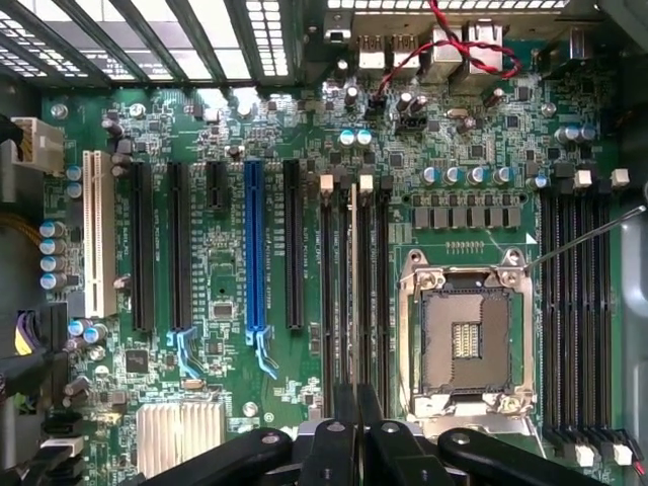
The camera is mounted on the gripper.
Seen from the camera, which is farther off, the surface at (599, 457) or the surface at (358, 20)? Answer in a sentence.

That would be the surface at (599, 457).

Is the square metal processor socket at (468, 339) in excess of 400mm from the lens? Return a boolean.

false

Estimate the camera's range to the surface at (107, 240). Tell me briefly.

About 208mm.

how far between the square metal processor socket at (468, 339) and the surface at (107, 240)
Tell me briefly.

Approximately 203mm.

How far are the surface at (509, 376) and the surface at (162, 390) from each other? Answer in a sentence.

The distance is about 193mm.

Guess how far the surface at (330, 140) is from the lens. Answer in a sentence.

It's 221mm away.

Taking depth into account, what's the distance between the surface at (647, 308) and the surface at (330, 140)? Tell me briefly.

Close to 195mm.

